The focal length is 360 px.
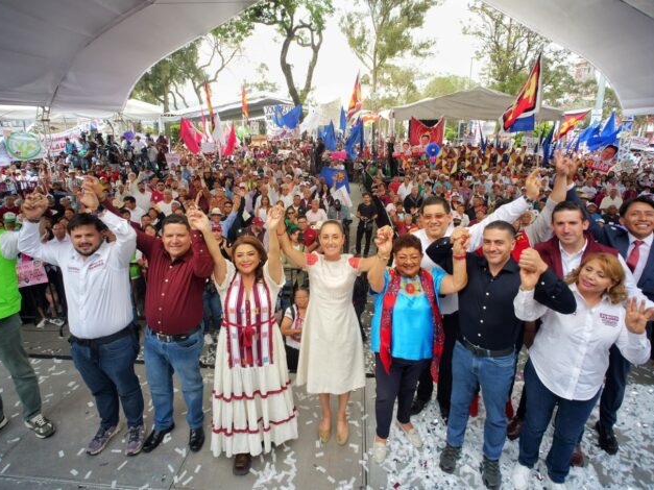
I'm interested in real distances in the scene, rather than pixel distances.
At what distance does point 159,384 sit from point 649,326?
4.04 metres

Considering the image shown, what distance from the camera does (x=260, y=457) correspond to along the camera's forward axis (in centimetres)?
303

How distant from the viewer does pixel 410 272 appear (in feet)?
8.75

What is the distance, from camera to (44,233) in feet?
9.71

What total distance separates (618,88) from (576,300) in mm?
6448

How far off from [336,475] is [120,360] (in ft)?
6.37

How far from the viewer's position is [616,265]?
2190mm

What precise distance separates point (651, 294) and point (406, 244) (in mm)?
2133

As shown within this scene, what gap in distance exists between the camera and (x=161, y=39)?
4518 mm

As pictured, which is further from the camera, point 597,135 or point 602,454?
point 597,135

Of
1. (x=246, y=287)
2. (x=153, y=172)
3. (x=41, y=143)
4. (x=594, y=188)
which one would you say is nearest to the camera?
(x=246, y=287)

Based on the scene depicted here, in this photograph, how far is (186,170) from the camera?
14.0m

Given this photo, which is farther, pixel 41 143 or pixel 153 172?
pixel 153 172

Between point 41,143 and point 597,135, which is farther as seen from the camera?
point 597,135

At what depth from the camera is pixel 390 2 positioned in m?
24.2

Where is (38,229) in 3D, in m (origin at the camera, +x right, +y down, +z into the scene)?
(-2.33, -0.12, 2.88)

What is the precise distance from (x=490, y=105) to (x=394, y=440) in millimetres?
14836

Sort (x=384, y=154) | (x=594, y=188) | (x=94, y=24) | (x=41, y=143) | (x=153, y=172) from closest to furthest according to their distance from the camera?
(x=94, y=24), (x=41, y=143), (x=594, y=188), (x=153, y=172), (x=384, y=154)

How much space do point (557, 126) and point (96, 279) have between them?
19881mm

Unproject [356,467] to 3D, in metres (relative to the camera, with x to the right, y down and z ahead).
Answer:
(0.23, 1.80, 2.95)

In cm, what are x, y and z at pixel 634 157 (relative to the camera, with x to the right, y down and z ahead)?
(1952, -554, 2351)

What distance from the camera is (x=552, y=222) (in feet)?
9.96

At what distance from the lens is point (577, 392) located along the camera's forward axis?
241 cm
